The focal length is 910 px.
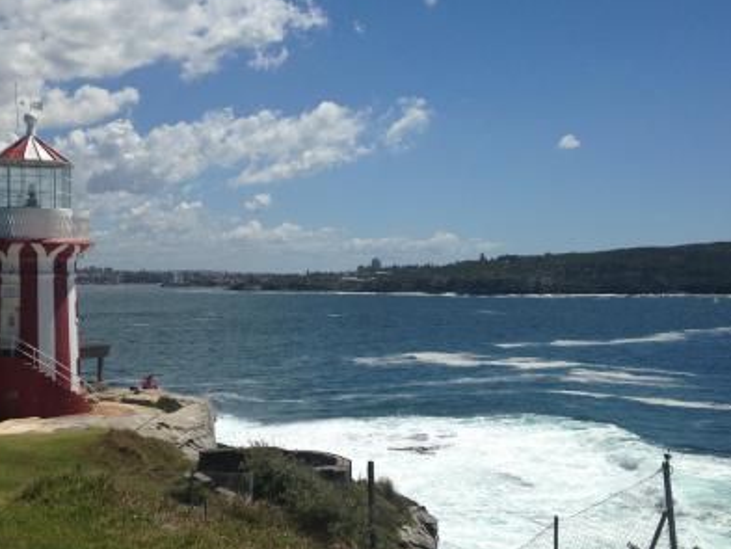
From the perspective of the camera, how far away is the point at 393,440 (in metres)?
35.0

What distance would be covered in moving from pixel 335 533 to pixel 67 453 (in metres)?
6.62

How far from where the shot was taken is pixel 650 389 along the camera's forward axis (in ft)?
169

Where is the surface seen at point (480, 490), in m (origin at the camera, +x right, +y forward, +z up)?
(3.35, 26.95, -6.32)

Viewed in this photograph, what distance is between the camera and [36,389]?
22047 millimetres

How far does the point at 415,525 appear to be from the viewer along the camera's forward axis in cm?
1924

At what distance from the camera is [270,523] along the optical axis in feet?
46.1

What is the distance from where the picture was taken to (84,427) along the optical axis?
21.1 m

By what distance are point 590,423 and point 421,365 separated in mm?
26188

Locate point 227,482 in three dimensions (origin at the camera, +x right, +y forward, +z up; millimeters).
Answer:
(-2623, 17126, -3972)

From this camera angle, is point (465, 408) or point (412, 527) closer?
point (412, 527)

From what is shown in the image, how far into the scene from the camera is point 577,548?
20.2 meters

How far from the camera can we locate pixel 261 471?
55.8 feet

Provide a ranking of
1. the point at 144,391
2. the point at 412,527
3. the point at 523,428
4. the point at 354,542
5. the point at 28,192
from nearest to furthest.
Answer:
the point at 354,542
the point at 412,527
the point at 28,192
the point at 144,391
the point at 523,428

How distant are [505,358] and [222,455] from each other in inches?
2099

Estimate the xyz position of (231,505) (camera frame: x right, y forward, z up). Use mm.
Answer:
(-2112, 14180, -3639)

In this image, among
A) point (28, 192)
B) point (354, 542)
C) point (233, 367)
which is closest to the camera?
point (354, 542)

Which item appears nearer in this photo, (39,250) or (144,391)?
(39,250)

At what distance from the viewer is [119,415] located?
22.7 m

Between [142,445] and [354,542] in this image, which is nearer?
[354,542]

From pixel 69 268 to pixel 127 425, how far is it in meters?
4.45

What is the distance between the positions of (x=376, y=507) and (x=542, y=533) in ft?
18.3

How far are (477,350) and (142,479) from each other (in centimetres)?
6348
